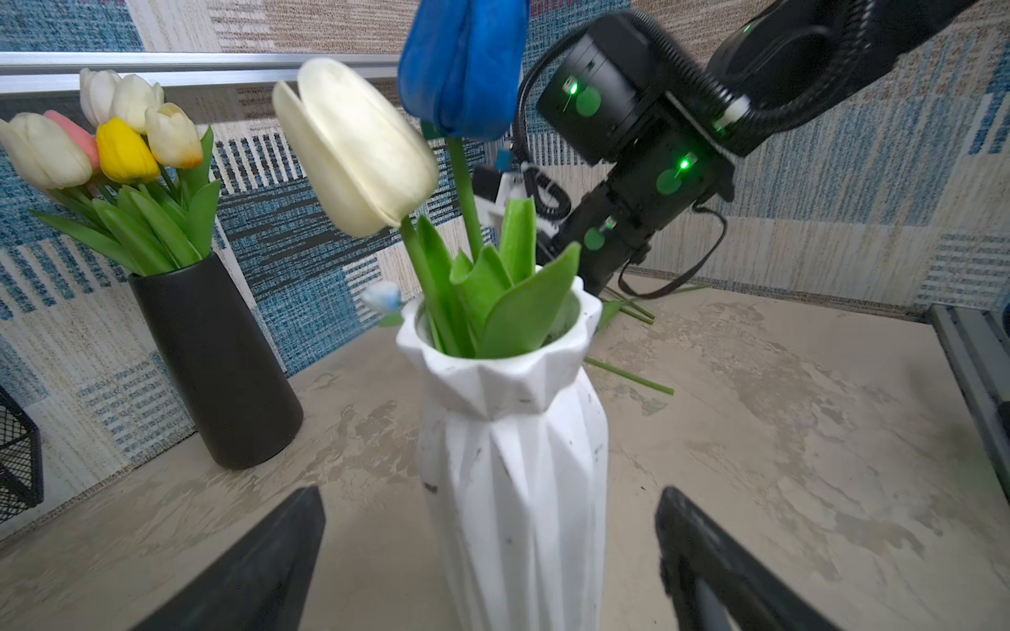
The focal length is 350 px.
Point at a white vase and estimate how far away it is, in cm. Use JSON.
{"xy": [513, 419], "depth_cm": 11.2}
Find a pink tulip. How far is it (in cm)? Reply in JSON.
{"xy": [71, 128], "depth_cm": 26.4}
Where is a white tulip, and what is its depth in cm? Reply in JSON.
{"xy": [366, 159], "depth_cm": 9.0}
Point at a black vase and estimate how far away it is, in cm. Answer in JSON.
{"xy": [243, 406], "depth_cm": 37.4}
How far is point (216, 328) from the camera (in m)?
0.35
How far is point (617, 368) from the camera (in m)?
0.46
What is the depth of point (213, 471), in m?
0.40
